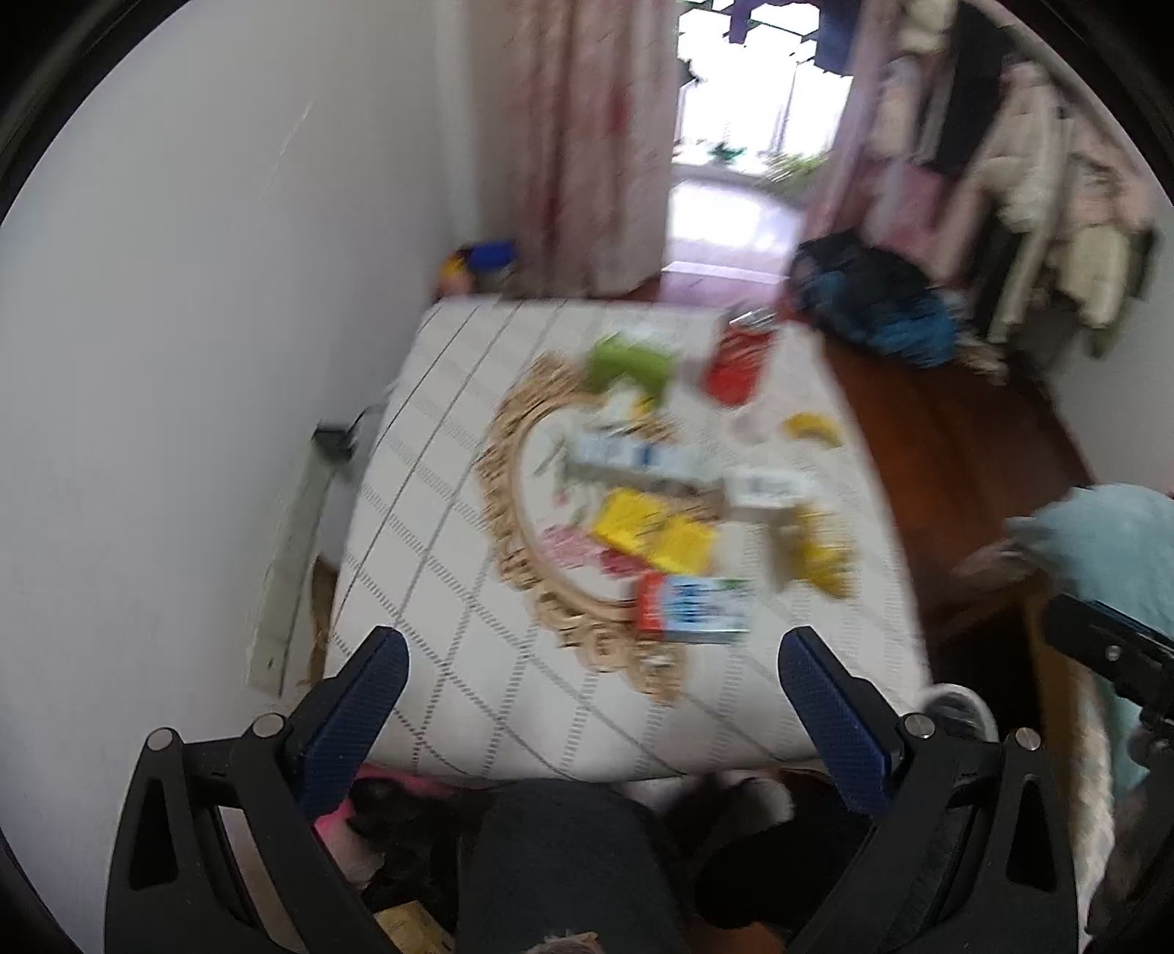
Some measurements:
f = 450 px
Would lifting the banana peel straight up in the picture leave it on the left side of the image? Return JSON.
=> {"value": "no"}
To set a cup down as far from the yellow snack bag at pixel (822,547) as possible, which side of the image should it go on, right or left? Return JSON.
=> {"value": "left"}
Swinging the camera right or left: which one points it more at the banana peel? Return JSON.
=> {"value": "right"}
